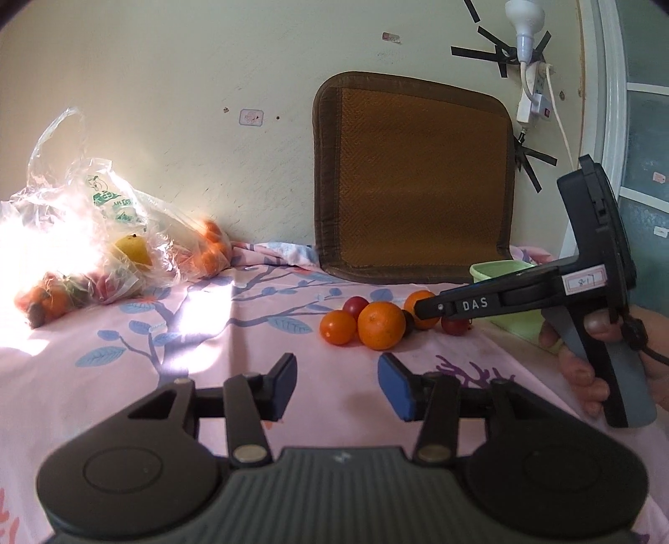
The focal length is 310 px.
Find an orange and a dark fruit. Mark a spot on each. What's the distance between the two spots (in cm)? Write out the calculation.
Orange: pixel (381, 324), depth ≈ 24.3 cm
Dark fruit: pixel (412, 322), depth ≈ 27.4 cm
Offset in the image plane ≈ 3.2 cm
Depth offset = 27.4 - 24.3 = 3.1 cm
Distance = √(offset in the image plane² + depth offset²) = √(3.2² + 3.1²) = 4.5 cm
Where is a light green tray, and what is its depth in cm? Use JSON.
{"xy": [523, 324], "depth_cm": 29.1}
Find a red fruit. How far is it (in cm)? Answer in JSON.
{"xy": [354, 304], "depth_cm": 27.8}
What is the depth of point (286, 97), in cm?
38.3
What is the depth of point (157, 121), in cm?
34.2
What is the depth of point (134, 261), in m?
0.290
